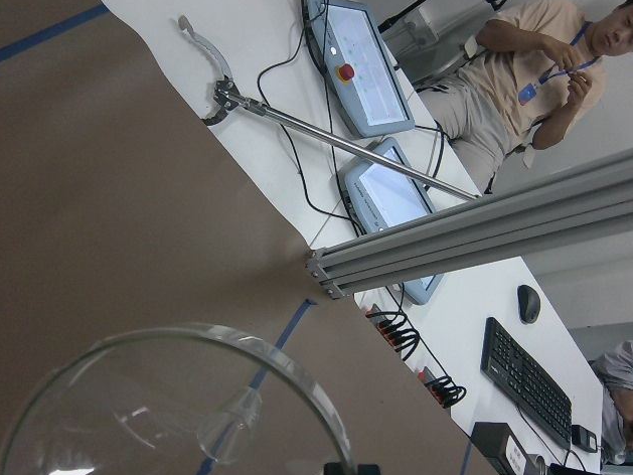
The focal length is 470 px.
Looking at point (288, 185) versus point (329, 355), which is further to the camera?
point (288, 185)

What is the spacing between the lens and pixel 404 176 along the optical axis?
942 millimetres

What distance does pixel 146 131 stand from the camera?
48.8 centimetres

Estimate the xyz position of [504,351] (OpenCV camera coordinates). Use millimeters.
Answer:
(402, 244, 995)

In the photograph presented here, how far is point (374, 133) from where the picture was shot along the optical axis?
90.3cm

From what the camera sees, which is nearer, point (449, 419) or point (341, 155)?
point (449, 419)

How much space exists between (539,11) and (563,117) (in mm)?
413

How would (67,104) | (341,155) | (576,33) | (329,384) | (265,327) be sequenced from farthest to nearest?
(576,33)
(341,155)
(329,384)
(265,327)
(67,104)

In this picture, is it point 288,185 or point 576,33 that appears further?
point 576,33

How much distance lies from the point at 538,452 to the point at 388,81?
0.883 m

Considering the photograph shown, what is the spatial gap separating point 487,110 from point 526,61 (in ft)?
0.804

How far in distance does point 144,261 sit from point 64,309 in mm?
83

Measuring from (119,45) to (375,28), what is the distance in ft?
2.191

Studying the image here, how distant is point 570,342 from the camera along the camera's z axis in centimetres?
131.8

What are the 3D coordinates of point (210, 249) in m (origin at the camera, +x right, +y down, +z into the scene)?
(-0.114, 0.013, 0.505)

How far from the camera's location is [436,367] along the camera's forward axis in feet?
2.797

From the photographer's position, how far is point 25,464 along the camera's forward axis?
223mm

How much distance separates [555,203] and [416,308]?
1.593 feet

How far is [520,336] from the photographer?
111.7 centimetres

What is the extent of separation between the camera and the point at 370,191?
858mm

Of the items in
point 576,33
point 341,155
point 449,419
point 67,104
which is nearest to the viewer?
point 67,104

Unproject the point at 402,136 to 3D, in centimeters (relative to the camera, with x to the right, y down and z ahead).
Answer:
(19.0, -22.5, 103.7)

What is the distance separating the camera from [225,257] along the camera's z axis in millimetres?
515
